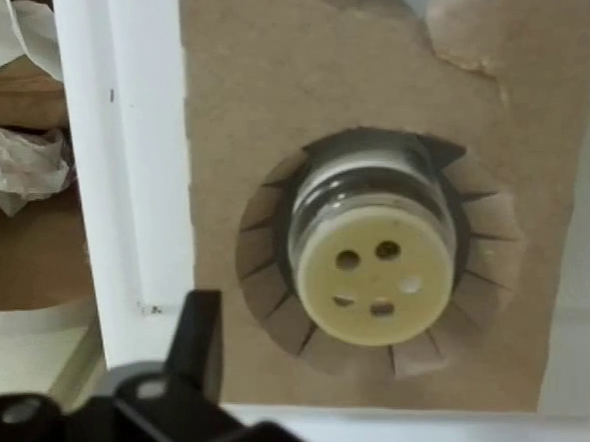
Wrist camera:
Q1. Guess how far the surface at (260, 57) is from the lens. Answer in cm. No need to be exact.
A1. 19 cm

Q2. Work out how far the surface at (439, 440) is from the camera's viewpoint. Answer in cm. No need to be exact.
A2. 34 cm

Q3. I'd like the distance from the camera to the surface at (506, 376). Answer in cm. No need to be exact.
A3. 23 cm

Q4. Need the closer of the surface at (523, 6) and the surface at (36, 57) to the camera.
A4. the surface at (523, 6)

